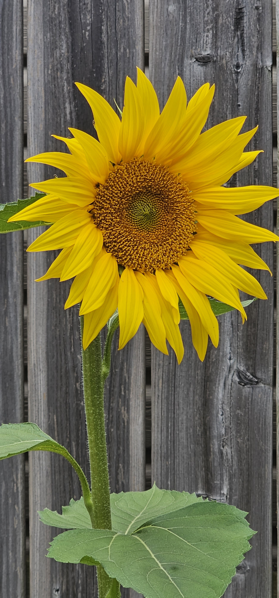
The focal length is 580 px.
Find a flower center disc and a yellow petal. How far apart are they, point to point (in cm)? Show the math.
Flower center disc: at (145, 215), depth ≈ 60.0 cm
Yellow petal: at (168, 321), depth ≈ 56.8 cm
Difference across the image ≈ 11.0 cm
Depth difference = 60.0 - 56.8 = 3.2 cm
Total distance = sqrt(difference across the image^2 + depth difference^2) = sqrt(11.0^2 + 3.2^2) = 11.5 cm
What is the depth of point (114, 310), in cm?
54.6
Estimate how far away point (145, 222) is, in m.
0.601
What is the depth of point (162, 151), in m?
0.582
